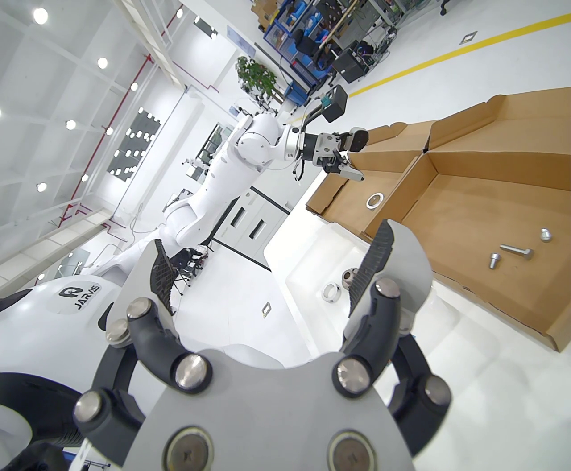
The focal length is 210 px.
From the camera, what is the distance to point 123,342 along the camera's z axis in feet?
0.239

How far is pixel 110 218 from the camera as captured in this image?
5.722 m

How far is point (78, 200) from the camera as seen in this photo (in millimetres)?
5299

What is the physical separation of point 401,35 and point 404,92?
66.65 inches

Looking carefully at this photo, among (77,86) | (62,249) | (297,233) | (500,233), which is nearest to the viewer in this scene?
(500,233)

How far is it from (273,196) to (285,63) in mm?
4947

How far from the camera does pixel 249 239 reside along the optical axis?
126.3 centimetres

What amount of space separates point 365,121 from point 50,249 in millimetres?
6604

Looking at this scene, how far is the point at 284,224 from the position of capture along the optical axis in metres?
1.009

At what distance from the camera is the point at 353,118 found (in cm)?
286.3

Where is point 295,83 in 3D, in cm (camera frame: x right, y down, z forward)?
(49.3, -357.8, 504.6)

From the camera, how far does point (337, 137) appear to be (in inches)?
17.96

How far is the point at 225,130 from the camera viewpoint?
5415 millimetres

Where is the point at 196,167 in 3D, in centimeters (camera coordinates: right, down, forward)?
(-203.4, -164.6, 555.0)

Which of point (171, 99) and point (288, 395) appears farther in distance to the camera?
point (171, 99)

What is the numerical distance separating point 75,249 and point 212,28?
20.597 ft

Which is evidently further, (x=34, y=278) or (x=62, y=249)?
(x=62, y=249)

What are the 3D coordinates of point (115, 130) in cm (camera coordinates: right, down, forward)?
(-381.0, -240.5, 498.4)

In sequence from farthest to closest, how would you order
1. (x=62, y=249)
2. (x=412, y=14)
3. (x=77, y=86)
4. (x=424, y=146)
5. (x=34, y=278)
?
(x=62, y=249), (x=34, y=278), (x=77, y=86), (x=412, y=14), (x=424, y=146)

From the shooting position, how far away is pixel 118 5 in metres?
2.946

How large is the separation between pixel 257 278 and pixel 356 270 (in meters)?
2.328

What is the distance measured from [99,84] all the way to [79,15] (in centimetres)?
136.8

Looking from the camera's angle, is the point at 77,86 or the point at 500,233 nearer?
the point at 500,233
